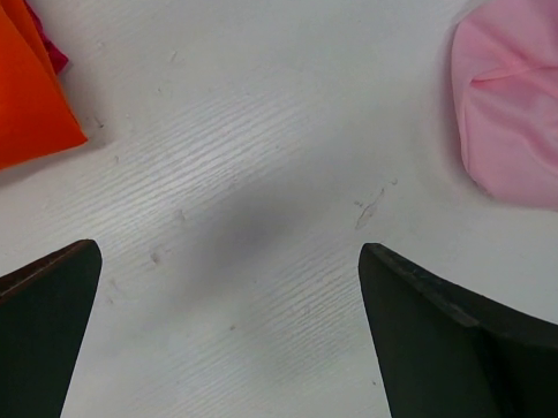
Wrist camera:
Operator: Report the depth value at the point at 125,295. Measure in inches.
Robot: 10.5 in
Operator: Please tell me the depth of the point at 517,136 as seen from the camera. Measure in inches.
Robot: 9.9 in
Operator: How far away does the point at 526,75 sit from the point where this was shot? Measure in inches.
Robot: 10.5 in
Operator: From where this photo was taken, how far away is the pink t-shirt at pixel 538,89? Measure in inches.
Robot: 10.4 in
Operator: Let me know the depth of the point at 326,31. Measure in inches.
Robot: 10.5 in
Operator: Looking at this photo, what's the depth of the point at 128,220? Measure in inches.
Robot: 10.4 in
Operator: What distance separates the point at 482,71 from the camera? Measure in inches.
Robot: 10.1 in
